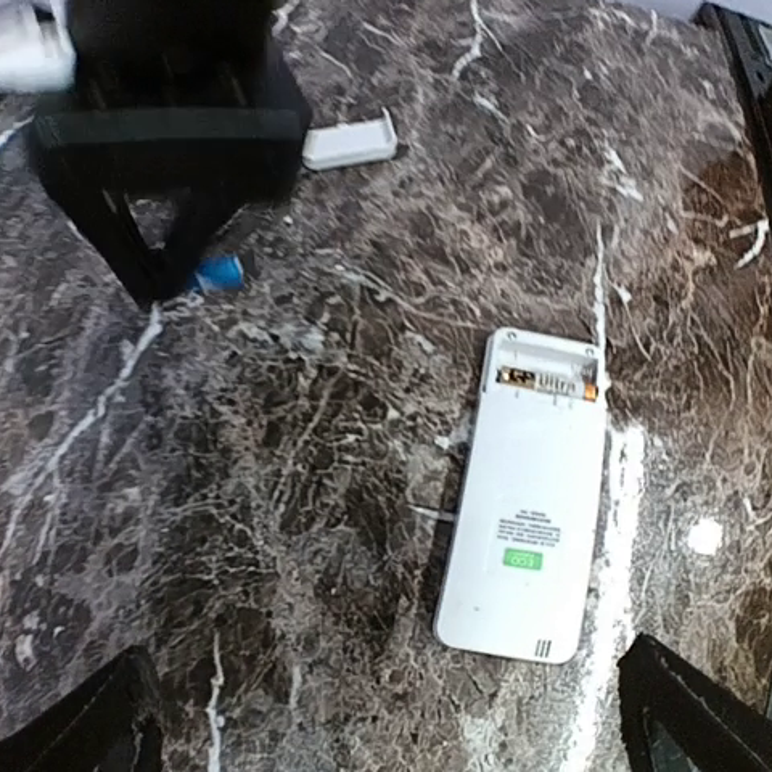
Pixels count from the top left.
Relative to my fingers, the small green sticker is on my right.
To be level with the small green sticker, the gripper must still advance 9.0 centimeters.
